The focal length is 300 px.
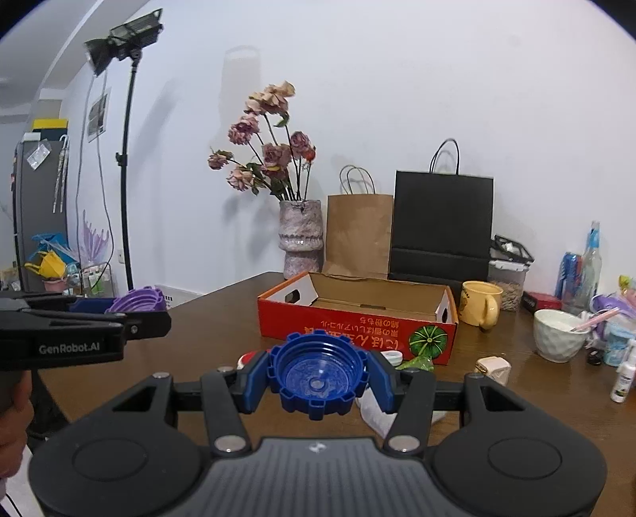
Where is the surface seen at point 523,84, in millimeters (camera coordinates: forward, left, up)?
(540, -583, 579)

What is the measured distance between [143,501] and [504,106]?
3.123ft

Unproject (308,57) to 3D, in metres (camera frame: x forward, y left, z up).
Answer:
(0.789, 0.037, 0.785)

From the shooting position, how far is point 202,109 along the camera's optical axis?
1021mm

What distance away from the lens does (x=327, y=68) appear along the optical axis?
776 mm

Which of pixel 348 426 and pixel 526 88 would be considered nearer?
pixel 348 426

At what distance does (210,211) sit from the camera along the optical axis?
3.660ft

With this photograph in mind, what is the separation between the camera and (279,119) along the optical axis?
89.1 centimetres

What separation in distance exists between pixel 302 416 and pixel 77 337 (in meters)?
0.268

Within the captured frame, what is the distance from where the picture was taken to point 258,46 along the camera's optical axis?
84.4 centimetres

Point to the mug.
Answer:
[479,304]

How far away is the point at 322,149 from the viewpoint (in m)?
0.862

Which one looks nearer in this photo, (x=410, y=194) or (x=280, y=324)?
(x=280, y=324)

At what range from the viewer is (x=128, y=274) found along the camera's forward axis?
914 mm

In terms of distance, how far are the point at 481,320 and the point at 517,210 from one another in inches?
14.58

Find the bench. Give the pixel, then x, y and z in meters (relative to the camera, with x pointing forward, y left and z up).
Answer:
(223, 317), at (0.602, 0.204, -0.065)

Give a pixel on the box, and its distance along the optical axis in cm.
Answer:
[357, 324], 45.0 cm

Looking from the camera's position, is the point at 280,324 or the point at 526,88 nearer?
the point at 280,324

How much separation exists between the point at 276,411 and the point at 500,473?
31.6 centimetres

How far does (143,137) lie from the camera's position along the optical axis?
1218mm
